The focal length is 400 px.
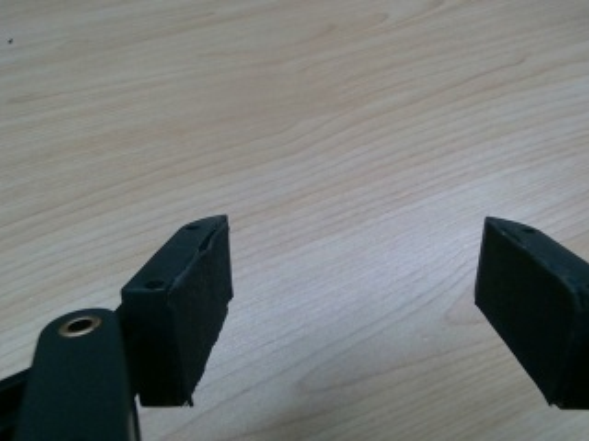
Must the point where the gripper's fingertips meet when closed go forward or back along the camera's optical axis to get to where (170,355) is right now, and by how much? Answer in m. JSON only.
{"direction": "back", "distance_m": 0.039}

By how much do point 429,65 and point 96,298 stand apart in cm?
22.8

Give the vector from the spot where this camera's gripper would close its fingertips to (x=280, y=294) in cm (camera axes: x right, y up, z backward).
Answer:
(-2.2, -2.3, -4.4)

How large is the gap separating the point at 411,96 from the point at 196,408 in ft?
0.642

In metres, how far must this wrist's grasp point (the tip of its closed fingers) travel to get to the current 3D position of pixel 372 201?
0.075

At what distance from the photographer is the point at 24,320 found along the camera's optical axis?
6.14 inches

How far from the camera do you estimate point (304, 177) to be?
0.639ft

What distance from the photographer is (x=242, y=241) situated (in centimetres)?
17.3

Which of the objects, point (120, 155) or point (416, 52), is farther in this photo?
point (416, 52)

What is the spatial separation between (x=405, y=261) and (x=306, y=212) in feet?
0.161

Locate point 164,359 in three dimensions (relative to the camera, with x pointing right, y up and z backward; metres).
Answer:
(-0.023, -0.025, -0.073)

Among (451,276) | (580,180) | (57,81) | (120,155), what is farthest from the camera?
(57,81)

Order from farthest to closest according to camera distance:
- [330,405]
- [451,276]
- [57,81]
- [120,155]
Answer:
[57,81] → [120,155] → [451,276] → [330,405]

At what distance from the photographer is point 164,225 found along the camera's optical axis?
0.181 m

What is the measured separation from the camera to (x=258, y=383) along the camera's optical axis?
5.37 inches

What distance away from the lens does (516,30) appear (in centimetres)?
27.3

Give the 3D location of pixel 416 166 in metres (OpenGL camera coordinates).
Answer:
(0.061, 0.027, -0.195)

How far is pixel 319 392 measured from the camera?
133mm

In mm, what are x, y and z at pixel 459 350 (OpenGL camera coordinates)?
(58, -46, -138)

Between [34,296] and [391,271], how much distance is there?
0.467 ft

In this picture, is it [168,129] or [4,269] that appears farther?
[168,129]

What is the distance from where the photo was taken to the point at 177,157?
0.683 feet

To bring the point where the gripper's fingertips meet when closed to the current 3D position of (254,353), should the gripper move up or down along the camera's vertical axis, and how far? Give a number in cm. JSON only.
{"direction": "down", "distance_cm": 4.1}

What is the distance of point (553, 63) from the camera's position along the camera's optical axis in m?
0.245

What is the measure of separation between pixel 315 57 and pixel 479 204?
149mm

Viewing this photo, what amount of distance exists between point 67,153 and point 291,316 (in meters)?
0.153

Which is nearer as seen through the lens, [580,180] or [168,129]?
[580,180]
